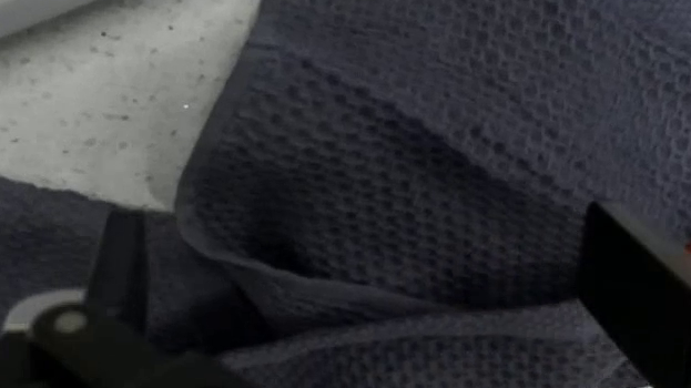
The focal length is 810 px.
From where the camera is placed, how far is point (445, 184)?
0.236 m

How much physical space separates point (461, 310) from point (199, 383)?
0.578 ft

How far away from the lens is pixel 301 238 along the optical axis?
0.246m

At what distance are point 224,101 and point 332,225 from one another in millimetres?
52

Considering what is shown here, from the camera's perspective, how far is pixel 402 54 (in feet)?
0.729

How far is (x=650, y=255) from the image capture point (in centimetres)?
14.5

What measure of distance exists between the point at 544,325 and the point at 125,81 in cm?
14.3

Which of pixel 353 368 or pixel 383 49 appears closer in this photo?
pixel 383 49

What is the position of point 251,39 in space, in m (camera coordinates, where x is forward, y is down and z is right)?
(0.208, -0.040, -0.024)

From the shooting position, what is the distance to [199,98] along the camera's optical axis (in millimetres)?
246

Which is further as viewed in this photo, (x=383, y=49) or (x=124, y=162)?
(x=124, y=162)

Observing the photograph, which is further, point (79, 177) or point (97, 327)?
point (79, 177)

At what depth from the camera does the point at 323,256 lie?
25.0cm

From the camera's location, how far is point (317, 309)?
25.7 cm

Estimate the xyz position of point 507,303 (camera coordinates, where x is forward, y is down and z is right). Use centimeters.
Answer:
(26.7, 3.4, 4.9)

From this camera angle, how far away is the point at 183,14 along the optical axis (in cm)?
23.0

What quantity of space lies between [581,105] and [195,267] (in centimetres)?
12.9

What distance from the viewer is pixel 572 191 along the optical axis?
0.768 feet

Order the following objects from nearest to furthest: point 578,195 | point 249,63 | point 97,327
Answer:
1. point 97,327
2. point 249,63
3. point 578,195

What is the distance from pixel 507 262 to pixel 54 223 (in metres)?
0.140

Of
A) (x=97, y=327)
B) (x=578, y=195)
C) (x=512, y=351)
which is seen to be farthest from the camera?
(x=512, y=351)

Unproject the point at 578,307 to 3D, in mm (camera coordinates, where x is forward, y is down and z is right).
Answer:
(249, 32, 65)
